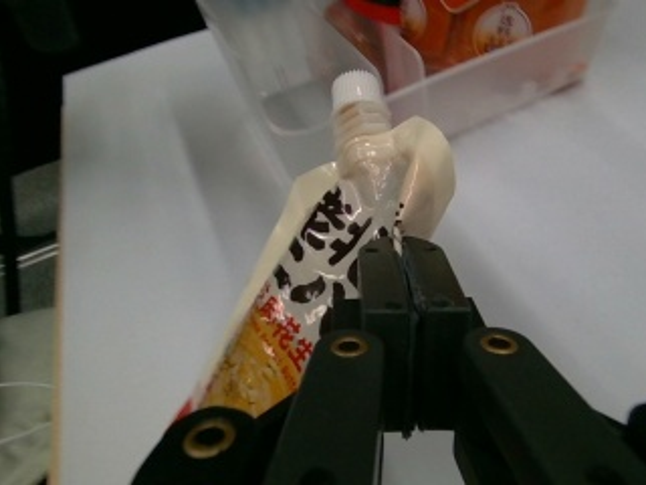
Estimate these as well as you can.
Question: Compute the depth of the surface at (408, 283) in camera coordinates. [mm] Roughly is fine.
Answer: 89

Question: What's the camera's distance to the surface at (263, 389) (mm)? Roughly is fine.
Answer: 110

Question: Please determine whether the surface at (160, 174) is closer to the camera than the surface at (386, 79). Write 1 for yes and 0 for no.
Answer: 0

Question: distance from camera to the surface at (108, 136) (mm)? Roughly is fine.
Answer: 345

Question: Using depth, how far is the surface at (108, 136) from the surface at (214, 348) (mm)? Roughly is fine.
Answer: 219

Question: Camera-wise, the surface at (214, 348) or the surface at (21, 342), which is closer?
Answer: surface at (214, 348)

Question: Straight-line distance, the surface at (21, 342) to the surface at (263, 389) (mm)? Roughly is fine.
Answer: 289

